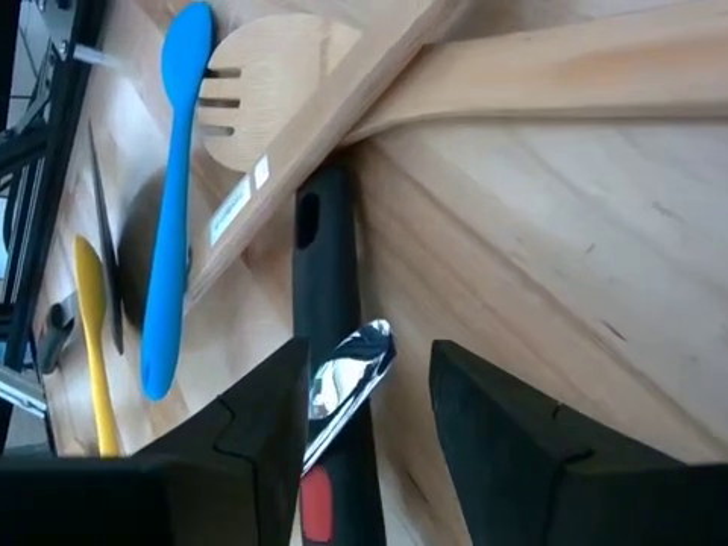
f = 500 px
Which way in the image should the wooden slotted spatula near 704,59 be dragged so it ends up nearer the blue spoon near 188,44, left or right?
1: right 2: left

2: left

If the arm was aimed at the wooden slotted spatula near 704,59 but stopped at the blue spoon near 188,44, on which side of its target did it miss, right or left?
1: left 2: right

1: left

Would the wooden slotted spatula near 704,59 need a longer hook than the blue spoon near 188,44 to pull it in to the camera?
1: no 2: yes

1: no

